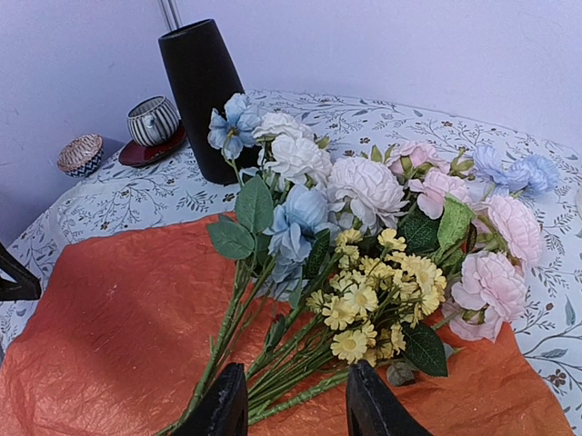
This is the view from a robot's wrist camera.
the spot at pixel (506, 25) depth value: 12.1in
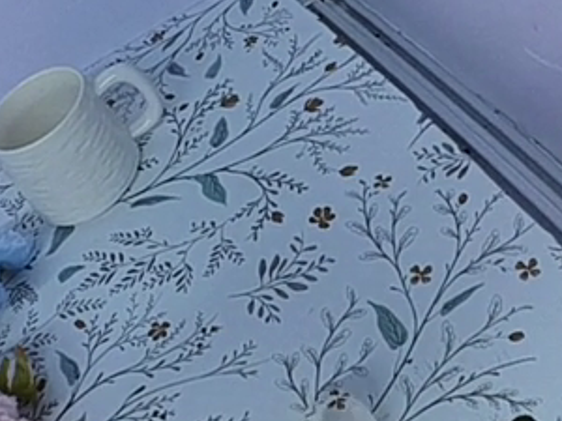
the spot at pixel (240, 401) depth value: 13.9in
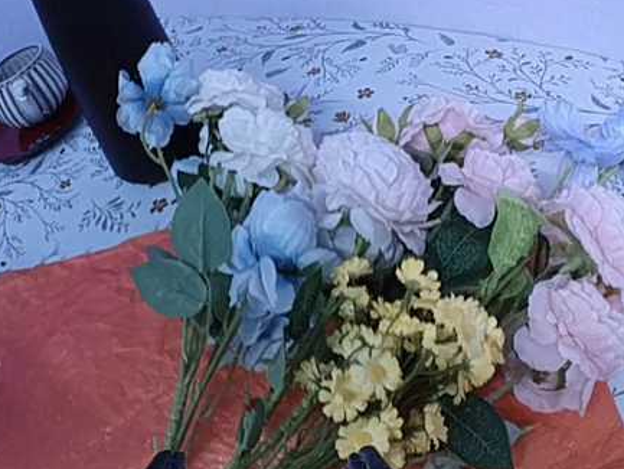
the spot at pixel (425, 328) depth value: 8.1in
